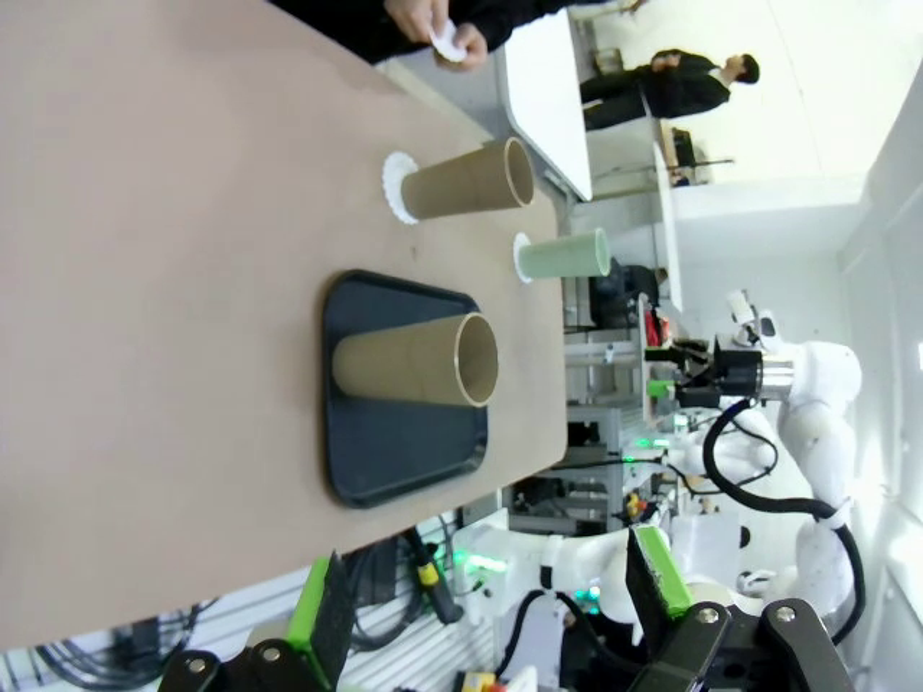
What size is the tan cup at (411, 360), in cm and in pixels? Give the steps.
True span: about 16.8 cm
Endpoints: (333, 360), (496, 360)
Apparent span = 496 - 333 = 163 px
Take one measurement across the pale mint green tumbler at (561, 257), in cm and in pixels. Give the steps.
True span: about 7.1 cm
Endpoints: (560, 239), (563, 278)
Apparent span = sqrt((563 - 560)^2 + (278 - 239)^2) = 39 px
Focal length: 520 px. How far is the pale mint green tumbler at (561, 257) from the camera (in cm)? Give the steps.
Distance from the camera = focal length * true span / apparent span = 520 * 7.1 / 39 = 94.7 cm
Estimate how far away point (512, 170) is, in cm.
62.5
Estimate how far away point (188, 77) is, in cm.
36.6
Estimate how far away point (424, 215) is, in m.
0.669
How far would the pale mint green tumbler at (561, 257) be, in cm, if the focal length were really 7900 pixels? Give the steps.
Distance from the camera = focal length * true span / apparent span = 7900 * 7.1 / 39 = 1438.2 cm
